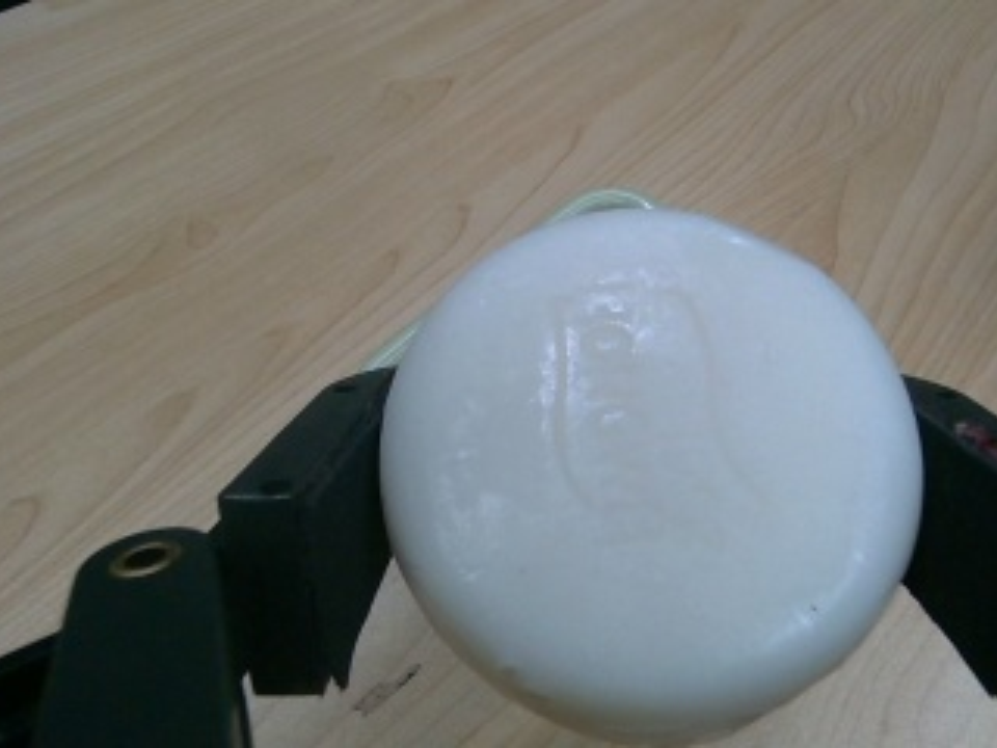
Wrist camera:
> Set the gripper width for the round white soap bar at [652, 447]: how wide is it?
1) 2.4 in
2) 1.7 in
1)
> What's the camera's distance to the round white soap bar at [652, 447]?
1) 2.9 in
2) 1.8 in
1)
